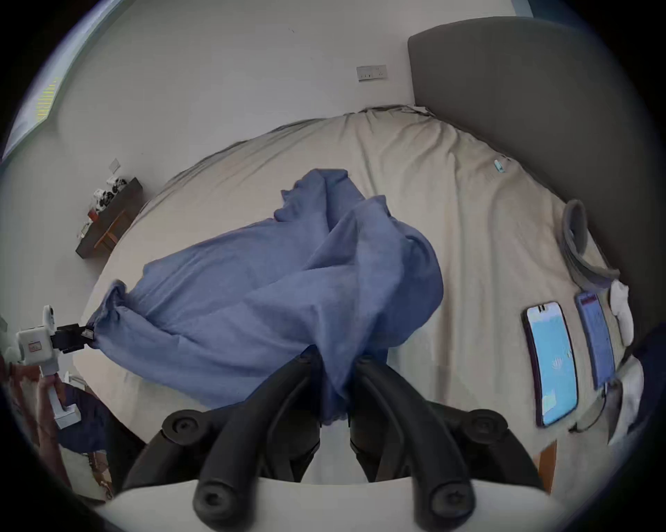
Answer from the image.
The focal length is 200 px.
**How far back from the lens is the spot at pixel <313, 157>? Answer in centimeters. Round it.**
56 cm or so.

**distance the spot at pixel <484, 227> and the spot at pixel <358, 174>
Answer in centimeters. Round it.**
The distance is about 30 cm.

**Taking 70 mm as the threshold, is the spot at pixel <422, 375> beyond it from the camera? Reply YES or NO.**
YES.

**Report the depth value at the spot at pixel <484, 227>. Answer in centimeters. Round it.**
The spot at pixel <484, 227> sits about 26 cm away.

